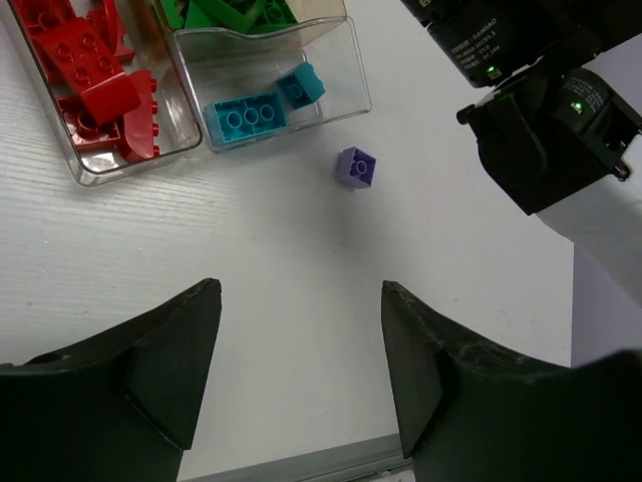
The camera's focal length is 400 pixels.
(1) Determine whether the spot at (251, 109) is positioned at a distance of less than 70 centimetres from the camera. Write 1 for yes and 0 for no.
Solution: 1
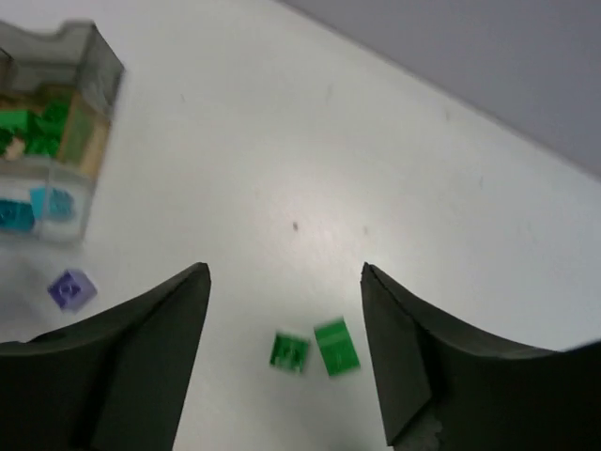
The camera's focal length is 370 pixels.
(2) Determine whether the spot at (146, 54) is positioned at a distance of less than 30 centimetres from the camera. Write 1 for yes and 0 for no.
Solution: 0
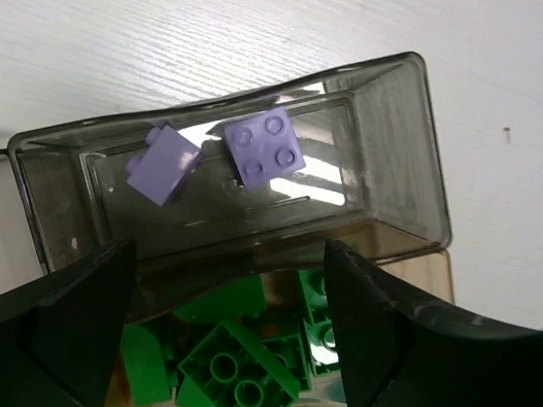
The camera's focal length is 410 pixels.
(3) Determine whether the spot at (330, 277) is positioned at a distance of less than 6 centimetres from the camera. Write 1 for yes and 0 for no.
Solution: 0
